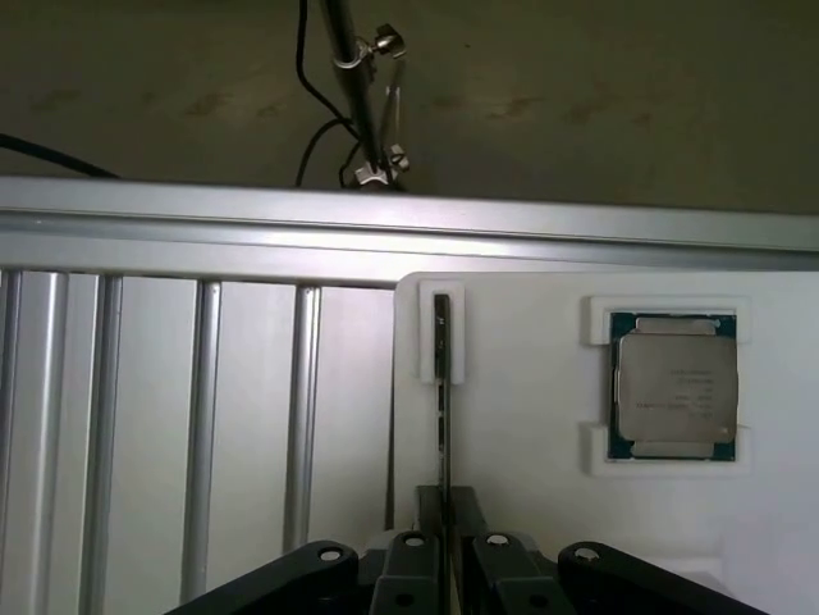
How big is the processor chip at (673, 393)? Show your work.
Real span ≈ 5.1 cm
Edge pixels: (672, 458), (676, 316)
Apparent span = sqrt((676 - 672)^2 + (458 - 316)^2) = 142 px
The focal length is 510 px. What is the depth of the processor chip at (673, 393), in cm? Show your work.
Distance = focal length * real span / apparent span = 510 * 5.1 / 142 = 18.3 cm
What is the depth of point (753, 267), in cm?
20.1
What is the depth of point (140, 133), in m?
1.09
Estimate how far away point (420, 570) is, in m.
0.09
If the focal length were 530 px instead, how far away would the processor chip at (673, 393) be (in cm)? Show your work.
Distance = focal length * real span / apparent span = 530 * 5.1 / 142 = 19.0 cm
